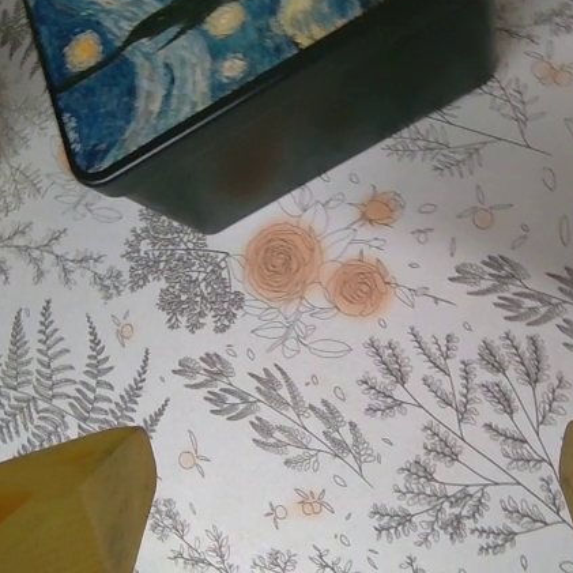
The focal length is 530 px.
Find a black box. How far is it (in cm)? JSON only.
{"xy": [336, 76], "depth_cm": 19.7}
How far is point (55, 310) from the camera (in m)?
0.291
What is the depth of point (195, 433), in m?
0.253
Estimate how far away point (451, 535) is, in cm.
21.4
